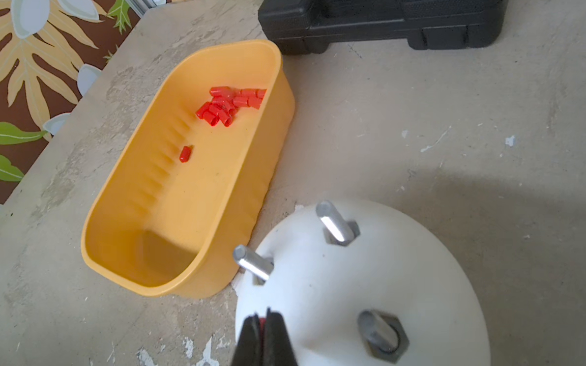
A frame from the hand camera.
Query: Which one's further back, point (x=97, y=275) or point (x=338, y=158)?
Result: Point (x=97, y=275).
Query: Camera distance of point (x=12, y=294)?
Result: 41.7 centimetres.
Query: Give the depth of point (x=359, y=238) relative to the camera.
Result: 14.7 centimetres.
